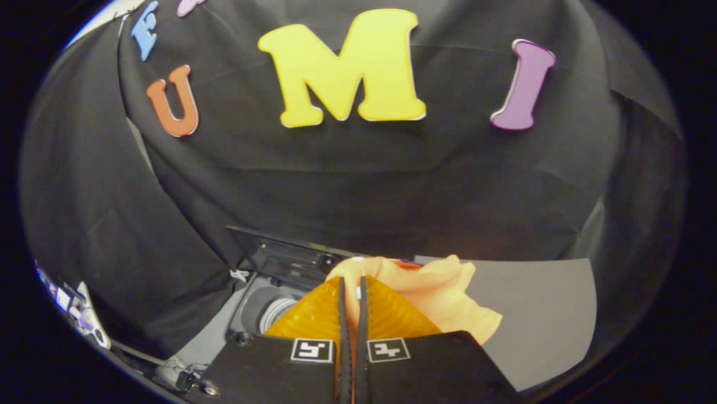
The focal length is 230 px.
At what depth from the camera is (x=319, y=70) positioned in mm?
410

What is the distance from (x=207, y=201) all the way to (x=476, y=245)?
4.024ft

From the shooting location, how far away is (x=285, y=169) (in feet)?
2.203

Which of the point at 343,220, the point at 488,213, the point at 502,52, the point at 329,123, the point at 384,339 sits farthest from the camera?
the point at 343,220

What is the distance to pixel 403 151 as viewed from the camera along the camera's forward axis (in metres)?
0.558

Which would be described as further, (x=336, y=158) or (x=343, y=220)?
(x=343, y=220)

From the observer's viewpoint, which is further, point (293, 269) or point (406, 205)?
point (406, 205)

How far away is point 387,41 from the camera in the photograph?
13.31 inches

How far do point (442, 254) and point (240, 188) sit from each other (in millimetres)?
848

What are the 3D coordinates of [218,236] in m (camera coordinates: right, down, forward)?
(-0.821, 0.249, 1.131)

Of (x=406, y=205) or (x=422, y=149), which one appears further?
(x=406, y=205)

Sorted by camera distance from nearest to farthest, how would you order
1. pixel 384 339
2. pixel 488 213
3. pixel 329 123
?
pixel 384 339 → pixel 329 123 → pixel 488 213

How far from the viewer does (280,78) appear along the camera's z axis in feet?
1.424

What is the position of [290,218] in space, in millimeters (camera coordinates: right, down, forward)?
(-266, 76, 857)

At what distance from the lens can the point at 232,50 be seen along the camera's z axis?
368 millimetres

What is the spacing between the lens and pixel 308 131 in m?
0.555

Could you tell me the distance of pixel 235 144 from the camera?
0.628m

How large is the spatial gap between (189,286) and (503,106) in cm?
174.8

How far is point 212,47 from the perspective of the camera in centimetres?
35.1

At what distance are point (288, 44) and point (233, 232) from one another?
50.0 centimetres

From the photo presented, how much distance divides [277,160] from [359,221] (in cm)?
36.3

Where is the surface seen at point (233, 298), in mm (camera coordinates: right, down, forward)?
(-839, 766, 1217)

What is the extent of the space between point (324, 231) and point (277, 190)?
0.260 meters
